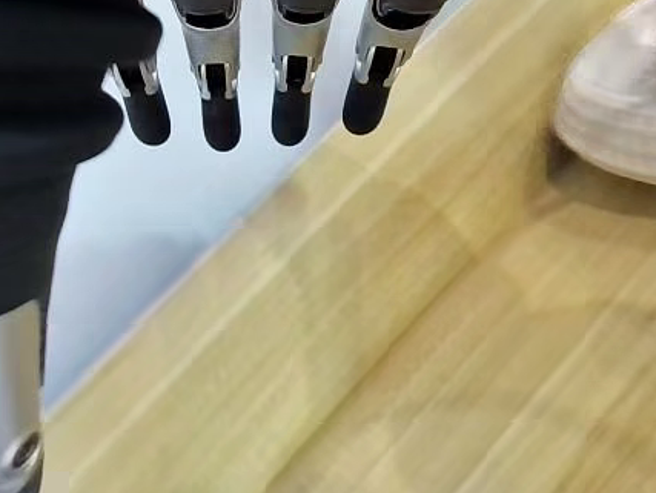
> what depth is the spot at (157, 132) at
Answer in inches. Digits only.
6.4
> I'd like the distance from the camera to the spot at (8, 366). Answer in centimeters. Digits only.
6.0
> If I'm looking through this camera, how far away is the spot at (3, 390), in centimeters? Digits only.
6.0
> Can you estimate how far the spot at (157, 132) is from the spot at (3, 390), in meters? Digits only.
0.120
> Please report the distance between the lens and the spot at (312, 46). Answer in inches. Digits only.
5.7
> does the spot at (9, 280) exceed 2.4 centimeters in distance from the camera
Yes
